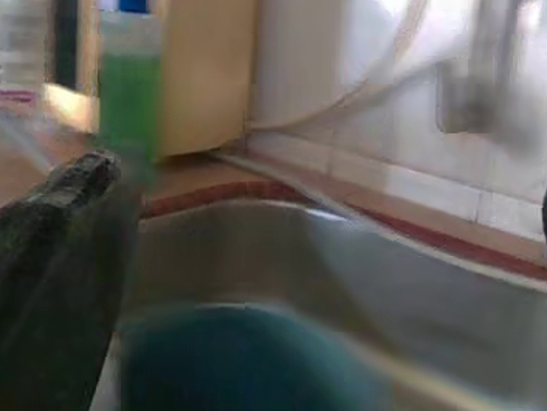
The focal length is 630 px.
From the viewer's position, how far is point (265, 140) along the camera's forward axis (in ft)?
2.560

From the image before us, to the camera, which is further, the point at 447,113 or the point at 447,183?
the point at 447,183

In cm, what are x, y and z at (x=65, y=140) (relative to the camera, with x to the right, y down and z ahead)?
(-24.2, -7.7, 73.4)

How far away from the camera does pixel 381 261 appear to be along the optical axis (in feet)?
1.972

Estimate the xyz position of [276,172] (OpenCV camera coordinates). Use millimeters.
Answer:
(4, -38, 709)

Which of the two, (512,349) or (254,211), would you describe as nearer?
(512,349)

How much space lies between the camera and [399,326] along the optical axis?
60.5 centimetres

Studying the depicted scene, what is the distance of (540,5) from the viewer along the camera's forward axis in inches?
21.58

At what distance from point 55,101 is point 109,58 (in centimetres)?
24.9

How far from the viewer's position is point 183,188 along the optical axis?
0.634m

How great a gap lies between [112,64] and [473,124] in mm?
338

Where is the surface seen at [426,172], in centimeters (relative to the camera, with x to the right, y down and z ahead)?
(16.1, -3.5, 65.2)

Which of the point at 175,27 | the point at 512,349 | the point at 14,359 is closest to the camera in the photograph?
the point at 14,359

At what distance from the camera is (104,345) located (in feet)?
0.289

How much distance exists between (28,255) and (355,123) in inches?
25.43

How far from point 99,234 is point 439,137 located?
0.591m

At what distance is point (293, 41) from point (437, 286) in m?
0.337

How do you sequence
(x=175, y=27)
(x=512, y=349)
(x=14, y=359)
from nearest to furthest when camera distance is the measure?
(x=14, y=359) < (x=512, y=349) < (x=175, y=27)

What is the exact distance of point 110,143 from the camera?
0.572 metres

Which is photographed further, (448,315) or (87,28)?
(87,28)

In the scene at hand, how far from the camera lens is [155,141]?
64.4cm

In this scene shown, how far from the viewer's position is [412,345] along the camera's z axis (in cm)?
59.9
